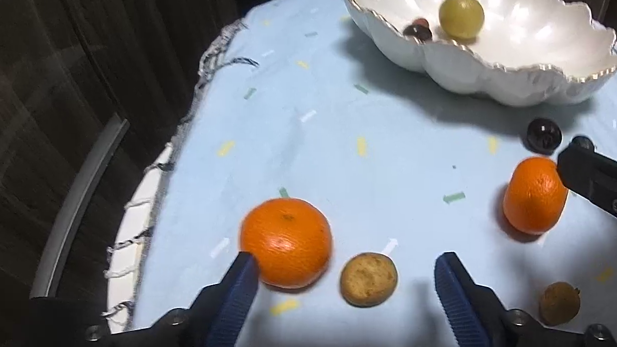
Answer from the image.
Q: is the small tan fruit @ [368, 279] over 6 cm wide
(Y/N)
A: N
